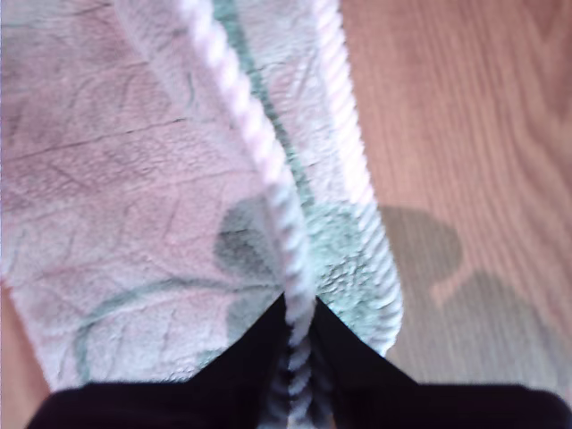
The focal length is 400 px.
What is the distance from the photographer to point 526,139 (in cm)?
17.2

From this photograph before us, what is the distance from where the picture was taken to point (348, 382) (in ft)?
0.251

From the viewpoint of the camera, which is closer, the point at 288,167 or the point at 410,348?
the point at 288,167

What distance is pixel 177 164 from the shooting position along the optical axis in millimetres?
145

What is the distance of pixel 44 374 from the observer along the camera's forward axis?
0.505ft

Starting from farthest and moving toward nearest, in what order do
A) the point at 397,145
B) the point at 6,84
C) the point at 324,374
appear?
the point at 397,145 > the point at 6,84 > the point at 324,374

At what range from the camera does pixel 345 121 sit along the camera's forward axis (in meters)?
0.157

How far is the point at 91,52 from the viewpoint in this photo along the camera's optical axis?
13.6cm

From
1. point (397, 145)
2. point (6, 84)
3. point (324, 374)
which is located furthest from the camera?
point (397, 145)

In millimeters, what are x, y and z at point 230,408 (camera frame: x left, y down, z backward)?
(8, 25, -53)

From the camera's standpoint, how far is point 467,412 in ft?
0.172

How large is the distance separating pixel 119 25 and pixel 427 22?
0.115m

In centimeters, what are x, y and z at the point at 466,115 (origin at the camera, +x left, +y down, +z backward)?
(-7.2, -4.2, -16.7)

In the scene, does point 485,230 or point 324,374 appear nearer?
point 324,374

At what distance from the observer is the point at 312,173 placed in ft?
0.517

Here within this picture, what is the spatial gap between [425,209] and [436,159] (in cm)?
2.1

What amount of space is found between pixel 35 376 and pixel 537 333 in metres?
0.211

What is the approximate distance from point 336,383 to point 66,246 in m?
0.111

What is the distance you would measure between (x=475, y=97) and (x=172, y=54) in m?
0.120

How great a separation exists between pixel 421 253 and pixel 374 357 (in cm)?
9.3

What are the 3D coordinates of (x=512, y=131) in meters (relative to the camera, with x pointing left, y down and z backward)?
(-0.093, -0.036, -0.171)

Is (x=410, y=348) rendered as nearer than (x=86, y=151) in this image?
No

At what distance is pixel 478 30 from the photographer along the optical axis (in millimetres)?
164
